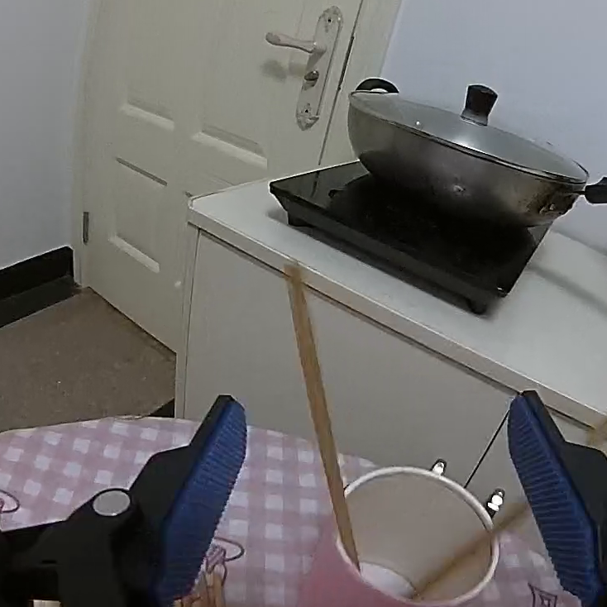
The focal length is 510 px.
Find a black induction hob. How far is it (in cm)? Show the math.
Position in the image: (414, 233)
Edge pixels: (269, 183), (518, 278)
Apparent size = sqrt((518 - 269)^2 + (278 - 183)^2) = 267 px
True size: about 28.3 cm
Depth = focal length * true size / apparent size = 510 * 28.3 / 267 = 54.1 cm
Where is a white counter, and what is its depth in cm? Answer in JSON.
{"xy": [580, 324], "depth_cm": 54.6}
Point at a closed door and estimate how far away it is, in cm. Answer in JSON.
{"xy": [241, 51], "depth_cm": 102.8}
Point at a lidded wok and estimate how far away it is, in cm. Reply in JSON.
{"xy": [456, 159], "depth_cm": 50.6}
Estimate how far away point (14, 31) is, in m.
1.02
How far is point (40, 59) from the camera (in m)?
1.14
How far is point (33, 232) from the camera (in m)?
1.39
